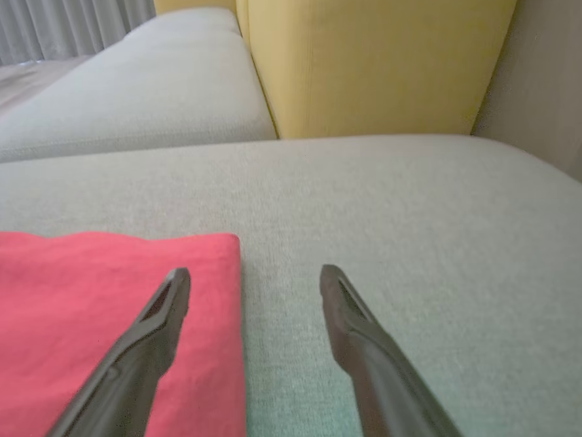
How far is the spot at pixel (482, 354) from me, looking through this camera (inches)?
6.9 inches
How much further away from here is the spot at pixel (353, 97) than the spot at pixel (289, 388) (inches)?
14.0 inches
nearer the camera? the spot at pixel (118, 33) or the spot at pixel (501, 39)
the spot at pixel (501, 39)
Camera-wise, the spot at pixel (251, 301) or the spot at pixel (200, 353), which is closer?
the spot at pixel (200, 353)
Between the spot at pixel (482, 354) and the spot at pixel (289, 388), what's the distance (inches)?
4.1 inches
